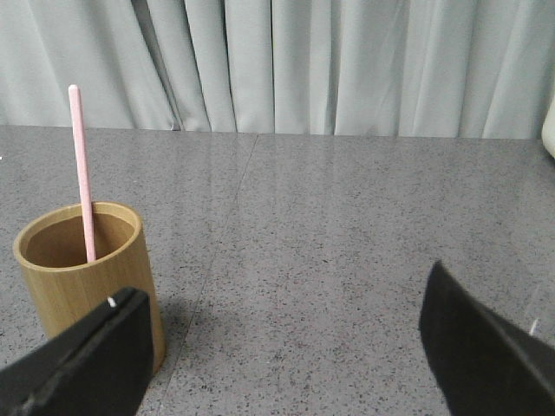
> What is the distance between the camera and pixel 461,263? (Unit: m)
0.463m
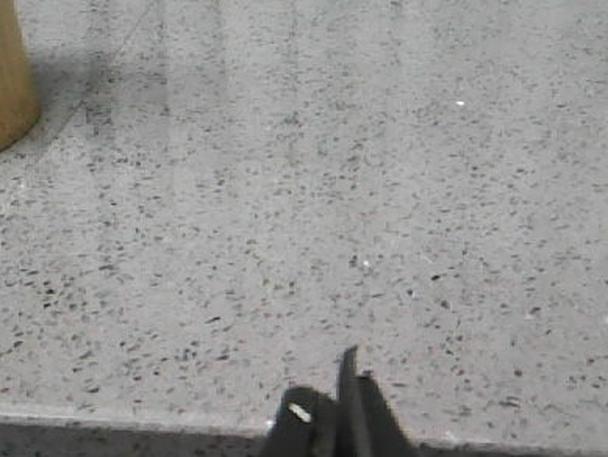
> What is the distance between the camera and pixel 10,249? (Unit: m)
0.228m
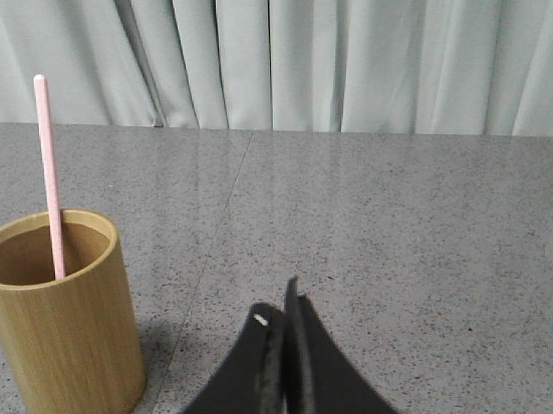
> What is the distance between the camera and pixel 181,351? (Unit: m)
0.393m
